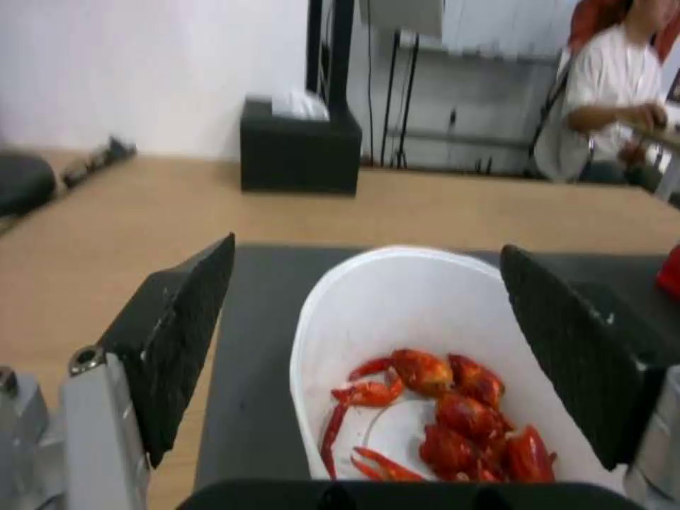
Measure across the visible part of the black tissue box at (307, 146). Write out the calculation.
Real size ≈ 19.5 cm
Endpoints: (241, 144), (360, 149)
Size in pixels = √((360 - 241)² + (149 - 144)²) = 119 px
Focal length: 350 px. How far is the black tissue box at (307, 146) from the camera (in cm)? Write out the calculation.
Depth = focal length · real size / size in pixels = 350 · 19.5 / 119 = 57.4 cm
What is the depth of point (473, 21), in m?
2.606
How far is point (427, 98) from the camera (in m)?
2.949
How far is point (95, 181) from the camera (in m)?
0.549
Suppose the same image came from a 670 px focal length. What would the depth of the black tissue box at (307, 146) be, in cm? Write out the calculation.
Depth = focal length · real size / size in pixels = 670 · 19.5 / 119 = 109.8 cm
